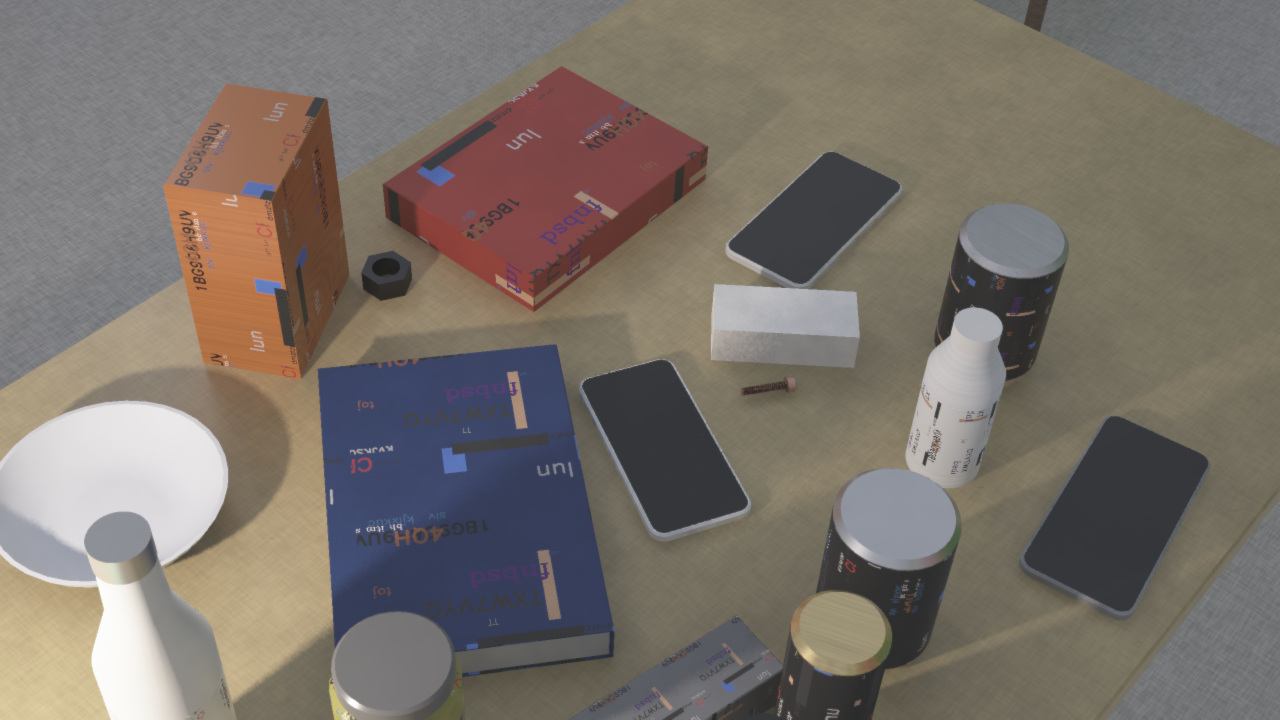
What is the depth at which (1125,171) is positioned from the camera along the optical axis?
132.7 centimetres

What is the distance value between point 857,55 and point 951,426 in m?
0.487

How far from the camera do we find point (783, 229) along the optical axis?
125.0 cm

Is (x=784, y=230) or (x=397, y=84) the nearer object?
(x=784, y=230)

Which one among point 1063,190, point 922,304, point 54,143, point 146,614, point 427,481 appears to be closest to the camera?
point 146,614

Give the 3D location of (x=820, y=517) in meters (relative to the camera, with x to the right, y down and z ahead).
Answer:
(0.118, 0.103, 1.069)

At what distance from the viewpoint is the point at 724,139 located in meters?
1.336

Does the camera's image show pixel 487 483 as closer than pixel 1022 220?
Yes

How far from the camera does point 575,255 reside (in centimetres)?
119.5

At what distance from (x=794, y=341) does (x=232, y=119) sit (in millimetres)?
410

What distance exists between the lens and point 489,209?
1.212 meters

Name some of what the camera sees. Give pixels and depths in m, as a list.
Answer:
- nut [386,267]: 1.206 m
- bottle [958,401]: 1.029 m

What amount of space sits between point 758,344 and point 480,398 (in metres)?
0.202

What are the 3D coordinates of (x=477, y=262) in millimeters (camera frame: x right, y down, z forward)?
(-120, -72, 1202)

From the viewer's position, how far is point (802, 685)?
85.5 centimetres

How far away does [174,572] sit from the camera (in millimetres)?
1019

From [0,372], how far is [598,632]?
138.7cm

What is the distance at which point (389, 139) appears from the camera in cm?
244.6
